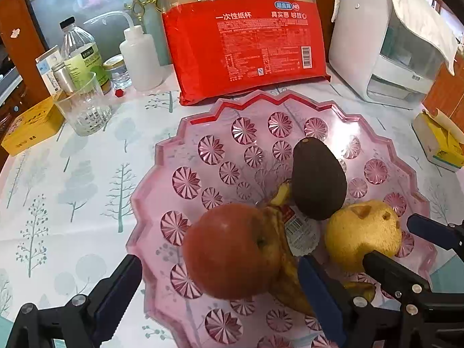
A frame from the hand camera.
Question: Which direction, left or right from the camera's perspective, does the red fruit at (232,248) travel if someone pushes it directly away from the dark avocado at (319,180)?
Answer: Left.

Question: On the horizontal interval spanning the centers of the dark avocado at (319,180) and the red fruit at (232,248), which end, right or left, is the dark avocado at (319,180) at?
Answer: Right.

